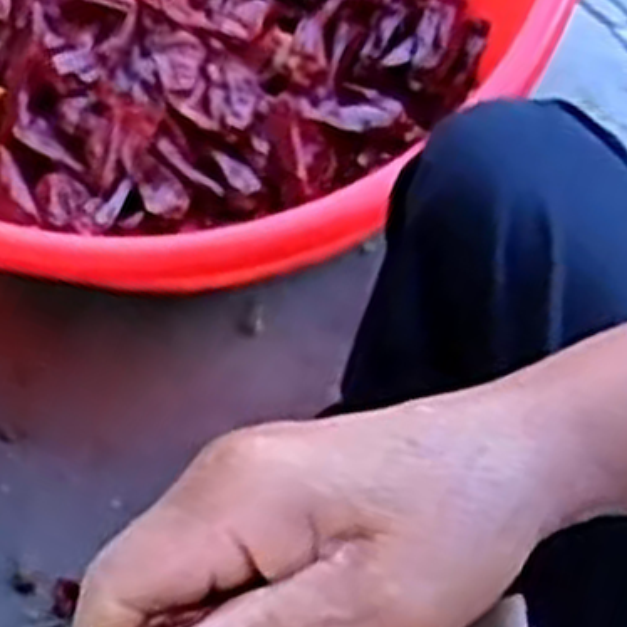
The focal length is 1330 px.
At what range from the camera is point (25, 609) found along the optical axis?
0.94m

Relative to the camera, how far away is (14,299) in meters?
1.01

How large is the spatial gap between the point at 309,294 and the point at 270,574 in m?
0.69

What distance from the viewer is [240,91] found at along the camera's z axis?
3.151 ft

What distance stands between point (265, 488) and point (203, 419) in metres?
0.70

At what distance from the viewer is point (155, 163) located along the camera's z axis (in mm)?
956

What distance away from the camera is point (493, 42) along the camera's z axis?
976 mm

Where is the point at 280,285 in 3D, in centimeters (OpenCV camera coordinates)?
(-2.4, -2.0, 100.3)

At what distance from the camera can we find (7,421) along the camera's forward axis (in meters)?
0.99

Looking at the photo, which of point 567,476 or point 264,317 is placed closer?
point 567,476

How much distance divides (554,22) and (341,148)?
0.18 m

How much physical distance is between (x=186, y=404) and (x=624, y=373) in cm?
68.5

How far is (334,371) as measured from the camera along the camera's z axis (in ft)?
3.31

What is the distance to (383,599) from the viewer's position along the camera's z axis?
1.003 feet

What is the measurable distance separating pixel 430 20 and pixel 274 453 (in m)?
0.71

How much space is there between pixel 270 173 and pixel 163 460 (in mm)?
223

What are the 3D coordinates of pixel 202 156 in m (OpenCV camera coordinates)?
(-0.077, -0.109, 0.958)

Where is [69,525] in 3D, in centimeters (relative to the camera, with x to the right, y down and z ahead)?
(-17.3, 15.2, 96.4)

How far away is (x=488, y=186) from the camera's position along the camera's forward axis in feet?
1.81

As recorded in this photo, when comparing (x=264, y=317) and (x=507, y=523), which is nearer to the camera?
(x=507, y=523)
